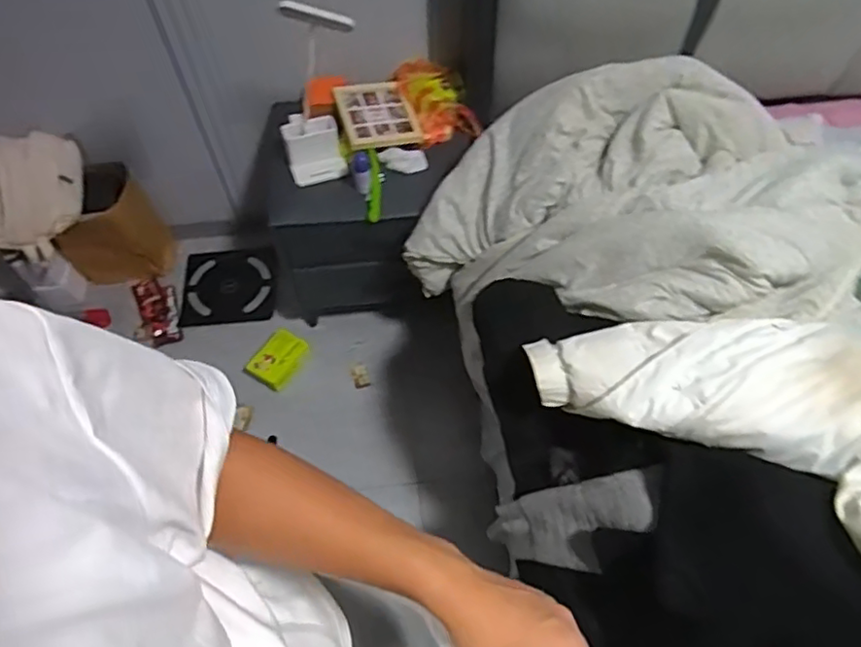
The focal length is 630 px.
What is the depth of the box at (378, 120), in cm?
151.8
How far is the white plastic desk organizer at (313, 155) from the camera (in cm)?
147.8
